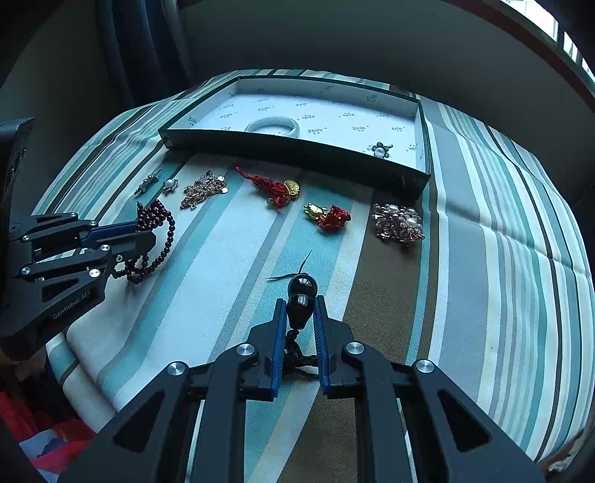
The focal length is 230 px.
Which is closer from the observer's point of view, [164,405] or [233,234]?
[164,405]

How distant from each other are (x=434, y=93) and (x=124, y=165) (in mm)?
714

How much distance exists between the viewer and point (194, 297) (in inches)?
6.11

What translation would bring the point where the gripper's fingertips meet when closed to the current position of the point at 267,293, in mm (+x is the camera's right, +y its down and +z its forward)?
(-23, -6, 27)

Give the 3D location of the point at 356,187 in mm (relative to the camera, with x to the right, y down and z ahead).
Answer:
(54, -59, 206)

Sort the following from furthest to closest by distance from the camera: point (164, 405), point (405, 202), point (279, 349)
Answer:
point (405, 202)
point (279, 349)
point (164, 405)

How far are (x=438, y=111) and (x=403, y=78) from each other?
0.172 m

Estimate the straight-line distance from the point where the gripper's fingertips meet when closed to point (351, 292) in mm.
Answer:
44

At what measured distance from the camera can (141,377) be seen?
0.120m

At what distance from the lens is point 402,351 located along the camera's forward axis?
0.429ft

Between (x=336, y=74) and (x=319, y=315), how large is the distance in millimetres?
545

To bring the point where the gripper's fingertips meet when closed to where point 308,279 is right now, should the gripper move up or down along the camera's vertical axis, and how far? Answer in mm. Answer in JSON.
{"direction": "up", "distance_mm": 20}

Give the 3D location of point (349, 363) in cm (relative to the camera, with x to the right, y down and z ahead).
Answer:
(1.7, 4.1, 7.2)

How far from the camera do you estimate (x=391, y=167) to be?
0.580 feet

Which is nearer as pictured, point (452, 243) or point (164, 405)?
point (164, 405)

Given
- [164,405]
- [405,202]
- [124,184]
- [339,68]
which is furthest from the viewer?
[339,68]

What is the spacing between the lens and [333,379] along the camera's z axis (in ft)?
0.215

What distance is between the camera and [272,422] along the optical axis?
0.111m

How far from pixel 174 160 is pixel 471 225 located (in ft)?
1.157

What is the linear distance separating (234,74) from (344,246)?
636mm

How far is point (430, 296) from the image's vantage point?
0.149 meters

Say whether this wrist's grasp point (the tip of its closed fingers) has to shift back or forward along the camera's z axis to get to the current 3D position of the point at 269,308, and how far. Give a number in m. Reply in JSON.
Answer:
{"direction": "forward", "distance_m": 0.021}

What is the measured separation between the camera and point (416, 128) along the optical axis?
0.258m

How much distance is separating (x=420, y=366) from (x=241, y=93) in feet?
1.526

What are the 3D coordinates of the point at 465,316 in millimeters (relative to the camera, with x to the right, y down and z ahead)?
(128, 52, 138)

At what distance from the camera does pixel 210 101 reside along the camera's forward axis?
300 mm

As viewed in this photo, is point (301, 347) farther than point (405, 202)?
No
